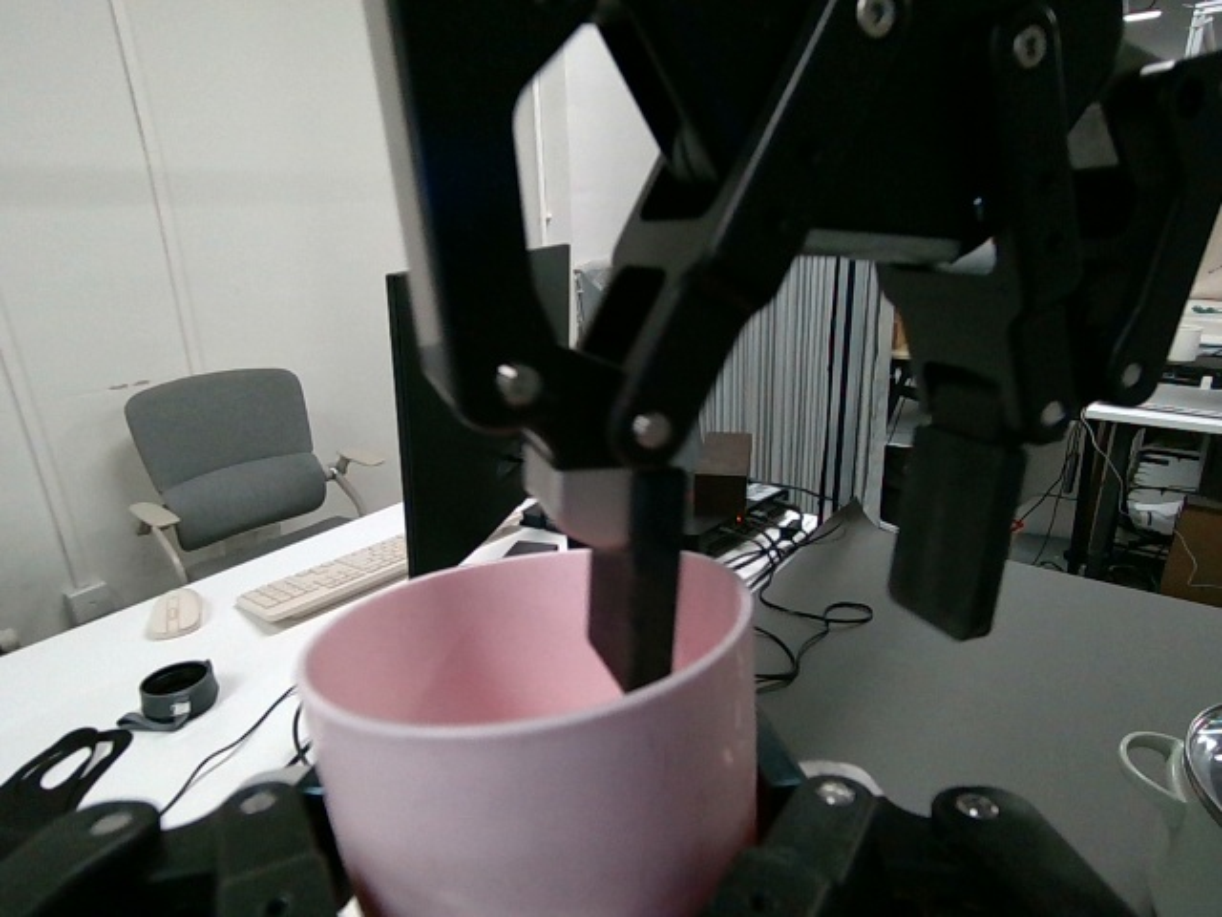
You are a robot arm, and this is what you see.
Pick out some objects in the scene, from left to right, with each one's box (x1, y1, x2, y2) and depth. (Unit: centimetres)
black tape roll: [118, 661, 220, 732], 79.4 cm
gray office chair: [124, 369, 382, 585], 199.0 cm
white computer mouse: [147, 586, 204, 640], 100.8 cm
white keyboard: [235, 535, 407, 623], 106.9 cm
black monitor: [386, 245, 571, 577], 81.2 cm
brown box: [693, 432, 752, 518], 115.3 cm

